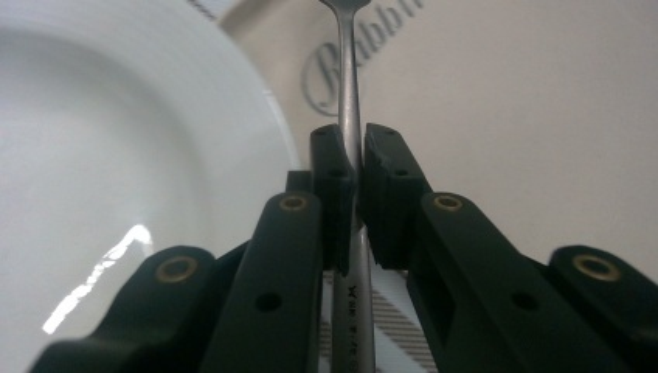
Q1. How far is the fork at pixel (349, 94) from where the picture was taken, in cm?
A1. about 11.2 cm

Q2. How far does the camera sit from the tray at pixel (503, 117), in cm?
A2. about 16.5 cm

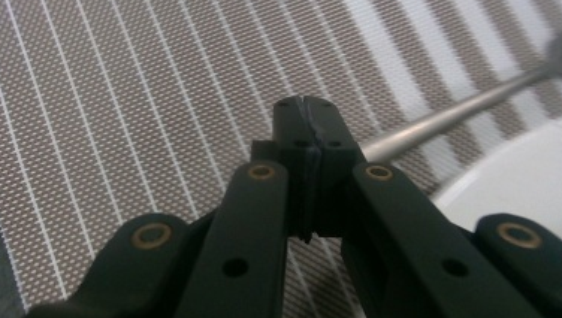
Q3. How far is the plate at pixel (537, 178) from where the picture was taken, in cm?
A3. about 9.5 cm

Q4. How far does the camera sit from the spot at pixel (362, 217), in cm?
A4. about 7.4 cm

